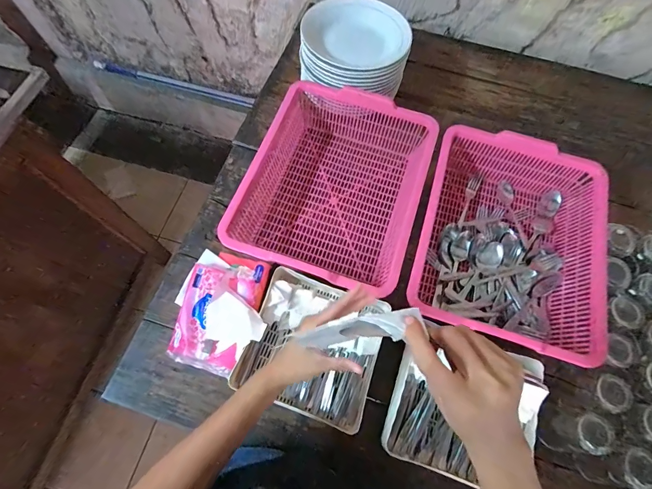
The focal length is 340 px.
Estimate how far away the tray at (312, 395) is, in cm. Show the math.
Edge pixels: (229, 377), (359, 428)
Physical span ≈ 23.9 cm
Span in the image = sqrt((359 - 229)^2 + (428 - 377)^2) = 140 px
Distance = focal length * physical span / span in the image = 340 * 23.9 / 140 = 58.0 cm
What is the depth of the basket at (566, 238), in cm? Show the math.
Edge pixels: (508, 131), (508, 341)
Physical span ≈ 38.7 cm
Span in the image = 341 - 131 = 210 px
Distance = focal length * physical span / span in the image = 340 * 38.7 / 210 = 62.7 cm
